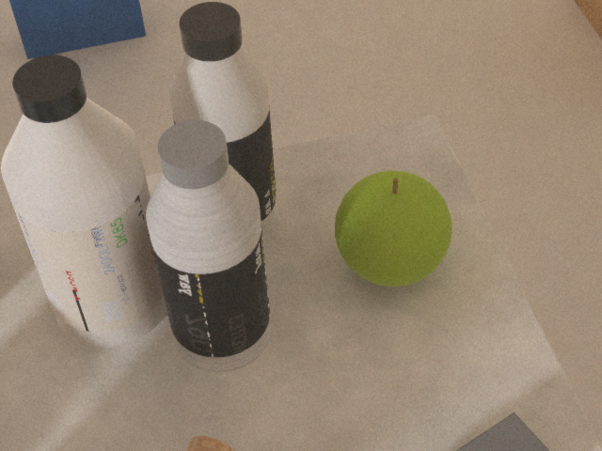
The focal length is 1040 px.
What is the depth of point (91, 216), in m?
0.480
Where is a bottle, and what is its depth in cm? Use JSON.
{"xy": [209, 251], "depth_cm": 47.0}
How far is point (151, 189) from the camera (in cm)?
63.3
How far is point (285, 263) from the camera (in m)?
0.593
